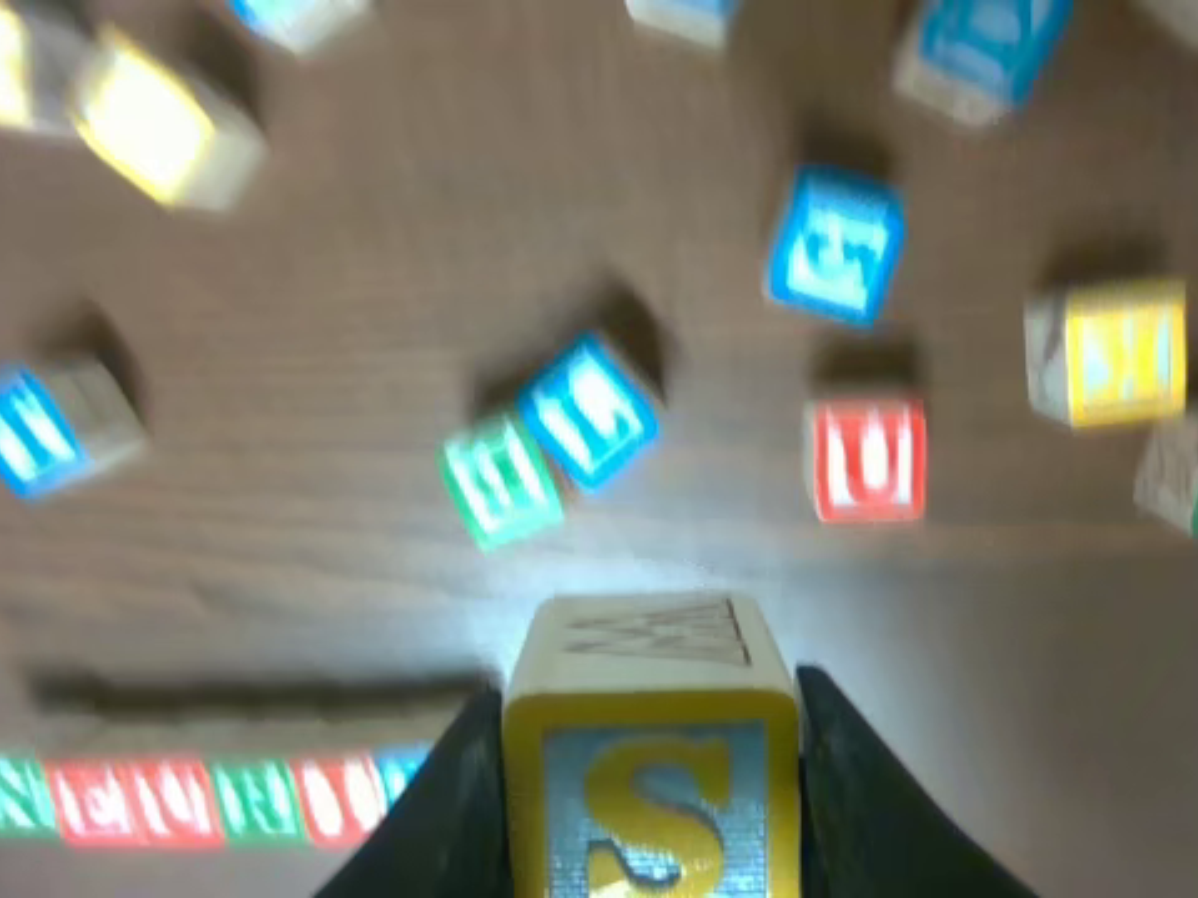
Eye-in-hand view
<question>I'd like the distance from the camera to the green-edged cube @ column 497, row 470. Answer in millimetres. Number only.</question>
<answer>239</answer>
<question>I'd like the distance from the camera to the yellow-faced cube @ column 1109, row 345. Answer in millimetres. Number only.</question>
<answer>216</answer>
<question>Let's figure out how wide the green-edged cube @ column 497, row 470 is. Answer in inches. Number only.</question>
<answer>1.2</answer>
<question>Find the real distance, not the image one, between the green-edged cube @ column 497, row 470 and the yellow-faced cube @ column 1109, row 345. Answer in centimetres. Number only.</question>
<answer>17.2</answer>
